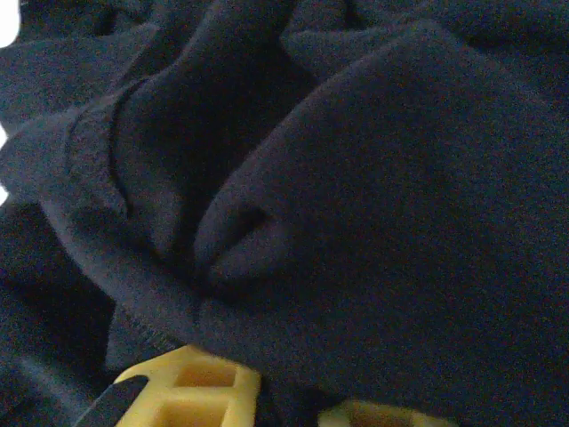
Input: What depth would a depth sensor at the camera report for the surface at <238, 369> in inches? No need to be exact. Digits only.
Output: 3
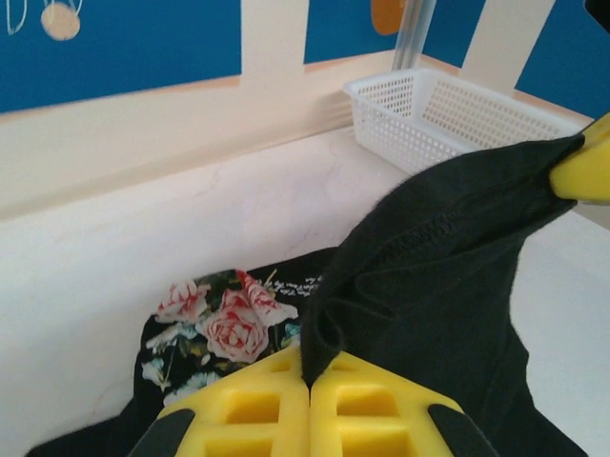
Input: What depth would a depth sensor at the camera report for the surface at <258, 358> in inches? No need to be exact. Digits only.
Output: 13
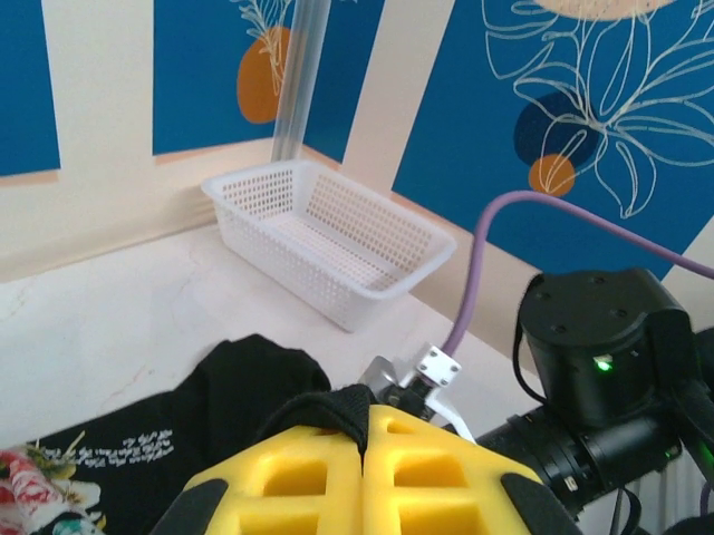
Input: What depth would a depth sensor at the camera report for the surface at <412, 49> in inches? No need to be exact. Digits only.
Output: 26
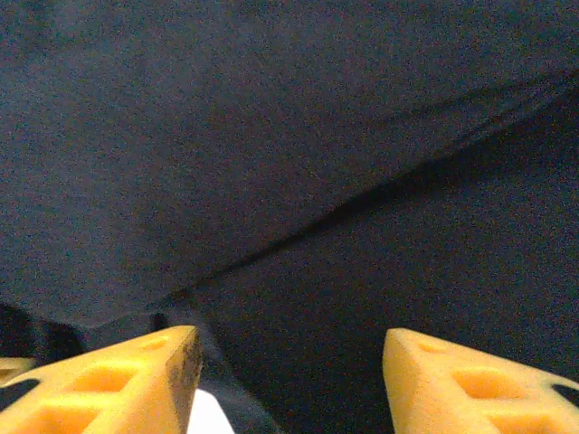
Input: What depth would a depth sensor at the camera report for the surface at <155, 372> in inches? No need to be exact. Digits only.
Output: 3
